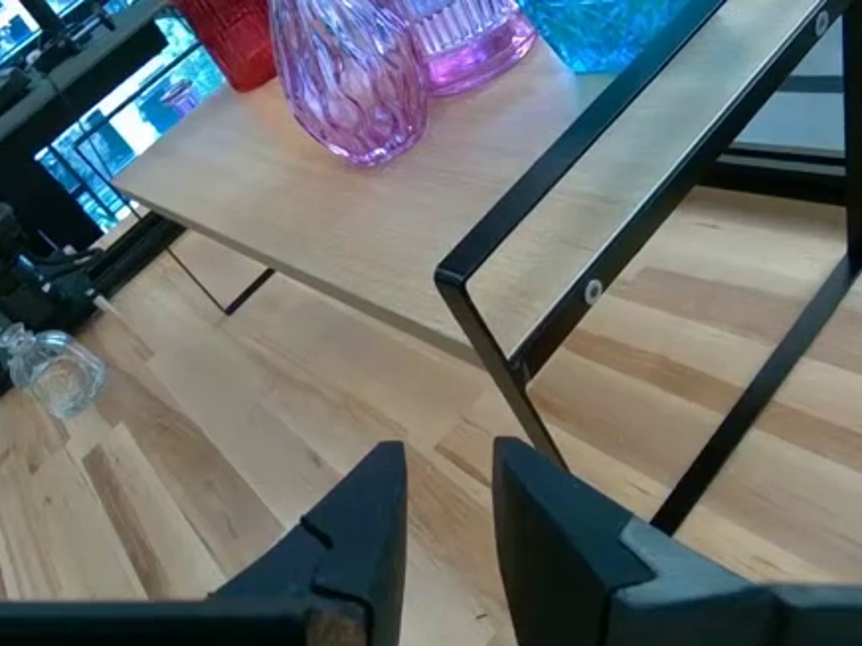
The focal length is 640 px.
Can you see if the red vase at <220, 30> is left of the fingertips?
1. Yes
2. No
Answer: 1
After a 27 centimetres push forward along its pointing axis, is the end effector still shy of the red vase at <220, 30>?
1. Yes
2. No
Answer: 1
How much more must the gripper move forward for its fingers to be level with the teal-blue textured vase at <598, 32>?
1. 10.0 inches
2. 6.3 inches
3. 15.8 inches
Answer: 2
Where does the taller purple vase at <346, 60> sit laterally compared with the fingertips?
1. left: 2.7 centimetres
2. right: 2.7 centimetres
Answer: 1
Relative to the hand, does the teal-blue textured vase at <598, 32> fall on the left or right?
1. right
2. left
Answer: 1
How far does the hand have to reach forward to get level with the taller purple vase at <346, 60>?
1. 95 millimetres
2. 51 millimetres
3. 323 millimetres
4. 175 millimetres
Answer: 4
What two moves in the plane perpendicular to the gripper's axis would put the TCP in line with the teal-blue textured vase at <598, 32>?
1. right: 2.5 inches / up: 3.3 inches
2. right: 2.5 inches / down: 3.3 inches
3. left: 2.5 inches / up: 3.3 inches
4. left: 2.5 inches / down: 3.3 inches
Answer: 1
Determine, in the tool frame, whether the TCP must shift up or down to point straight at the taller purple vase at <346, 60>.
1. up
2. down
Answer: 1
